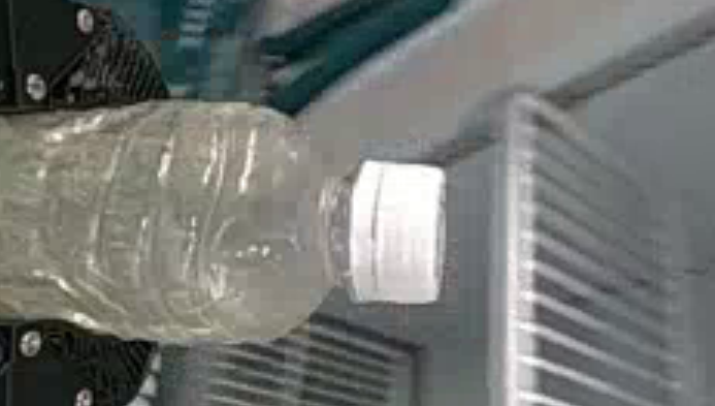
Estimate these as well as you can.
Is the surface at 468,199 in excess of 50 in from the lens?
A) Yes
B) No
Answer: B
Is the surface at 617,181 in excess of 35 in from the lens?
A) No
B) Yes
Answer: A
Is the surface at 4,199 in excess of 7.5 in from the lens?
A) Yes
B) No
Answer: B
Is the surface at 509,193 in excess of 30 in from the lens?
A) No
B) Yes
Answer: A
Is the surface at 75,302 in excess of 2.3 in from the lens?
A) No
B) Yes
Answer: B
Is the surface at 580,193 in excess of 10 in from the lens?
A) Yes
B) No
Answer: A
